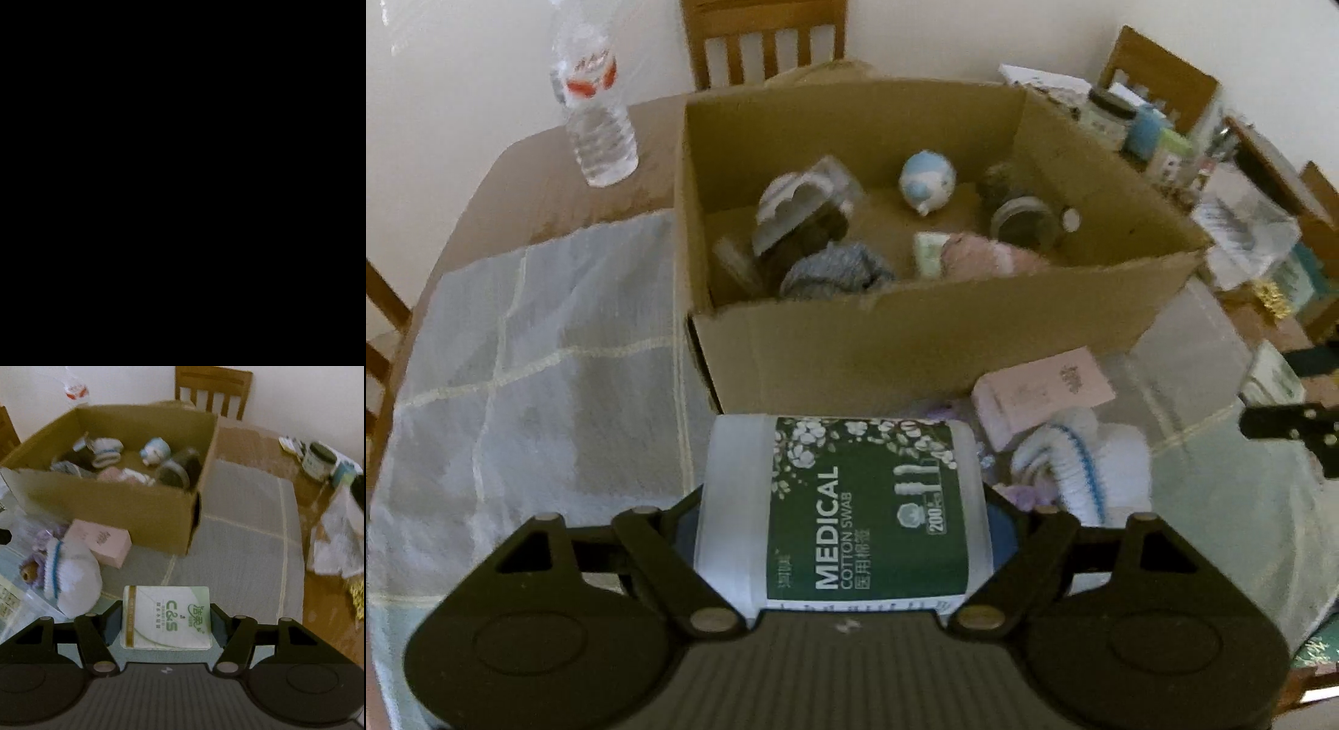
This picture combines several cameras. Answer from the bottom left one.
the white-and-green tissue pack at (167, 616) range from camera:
11.5 centimeters.
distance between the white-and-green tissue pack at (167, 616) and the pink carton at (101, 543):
14.1 centimeters.
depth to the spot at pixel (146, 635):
10.8 centimeters.
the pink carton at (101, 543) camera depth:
22.0 centimeters.
